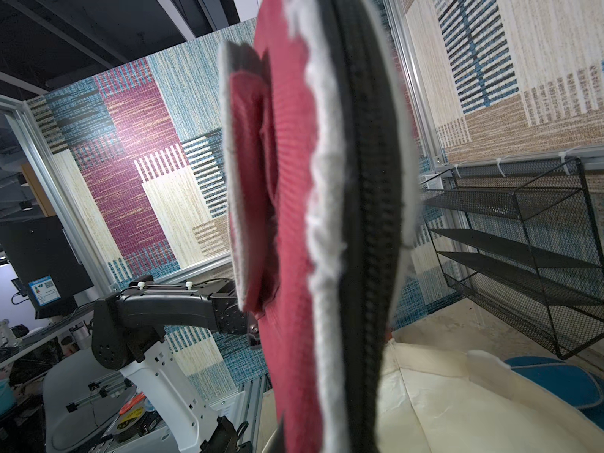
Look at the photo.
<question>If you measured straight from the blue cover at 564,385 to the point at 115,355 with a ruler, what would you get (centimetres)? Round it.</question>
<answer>They're about 76 cm apart.</answer>
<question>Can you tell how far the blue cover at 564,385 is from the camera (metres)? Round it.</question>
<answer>0.41 m from the camera.</answer>
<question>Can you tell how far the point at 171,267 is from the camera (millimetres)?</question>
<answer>Its depth is about 789 mm.</answer>
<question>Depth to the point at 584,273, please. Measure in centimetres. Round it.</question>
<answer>Around 43 cm.</answer>
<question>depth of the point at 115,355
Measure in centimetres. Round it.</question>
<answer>45 cm, roughly.</answer>
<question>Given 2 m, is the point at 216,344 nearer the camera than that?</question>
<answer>yes</answer>
